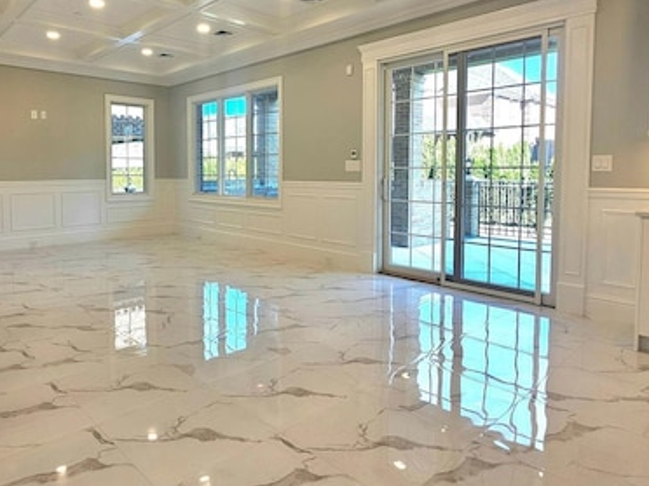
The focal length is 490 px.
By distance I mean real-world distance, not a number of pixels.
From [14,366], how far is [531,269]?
396 centimetres

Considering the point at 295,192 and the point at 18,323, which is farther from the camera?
the point at 295,192

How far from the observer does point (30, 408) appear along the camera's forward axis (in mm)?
2240

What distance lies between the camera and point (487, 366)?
303cm

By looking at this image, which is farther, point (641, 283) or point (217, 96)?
point (217, 96)

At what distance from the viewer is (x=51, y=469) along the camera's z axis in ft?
5.98

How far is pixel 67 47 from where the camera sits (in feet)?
19.6

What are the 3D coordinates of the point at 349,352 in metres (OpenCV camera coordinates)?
(0.13, 0.66, 3.15)

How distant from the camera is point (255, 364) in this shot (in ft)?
9.48

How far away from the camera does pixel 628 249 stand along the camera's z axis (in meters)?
3.88

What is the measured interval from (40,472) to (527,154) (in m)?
4.07

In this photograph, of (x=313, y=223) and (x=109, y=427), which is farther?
(x=313, y=223)

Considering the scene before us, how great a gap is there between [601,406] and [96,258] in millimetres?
5362

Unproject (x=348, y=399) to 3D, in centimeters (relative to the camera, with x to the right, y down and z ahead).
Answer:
(9, 76, 253)

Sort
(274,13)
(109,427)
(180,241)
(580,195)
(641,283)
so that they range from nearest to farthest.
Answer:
1. (109,427)
2. (641,283)
3. (580,195)
4. (274,13)
5. (180,241)

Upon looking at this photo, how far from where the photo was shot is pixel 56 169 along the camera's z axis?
6.77 m

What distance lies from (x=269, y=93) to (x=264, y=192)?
1378 millimetres

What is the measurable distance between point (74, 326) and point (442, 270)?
335cm

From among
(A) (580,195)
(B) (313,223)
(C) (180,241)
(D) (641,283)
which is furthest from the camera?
(C) (180,241)

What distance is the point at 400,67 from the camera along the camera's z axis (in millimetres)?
5079

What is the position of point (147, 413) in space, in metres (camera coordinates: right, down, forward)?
(-0.83, 0.79, 2.26)

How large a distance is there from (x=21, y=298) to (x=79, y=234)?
11.1 ft

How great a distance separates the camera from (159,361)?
2.86m
